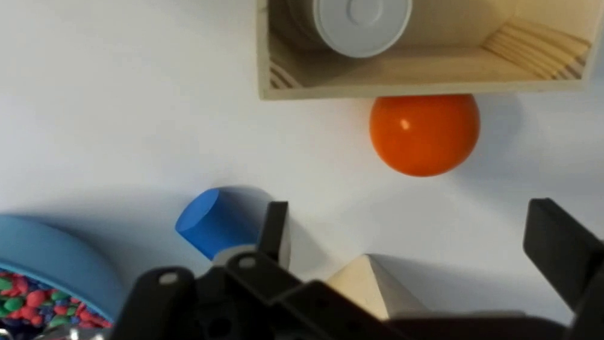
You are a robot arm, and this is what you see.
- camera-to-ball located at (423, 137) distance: 192mm
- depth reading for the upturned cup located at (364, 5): 151mm
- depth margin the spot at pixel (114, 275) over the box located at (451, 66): 63mm
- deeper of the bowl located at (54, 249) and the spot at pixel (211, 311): the bowl located at (54, 249)
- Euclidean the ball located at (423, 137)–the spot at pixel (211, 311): 120mm
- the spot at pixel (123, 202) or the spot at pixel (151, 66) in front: the spot at pixel (151, 66)
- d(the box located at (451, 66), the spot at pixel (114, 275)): 201mm
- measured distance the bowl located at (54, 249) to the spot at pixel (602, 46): 296mm
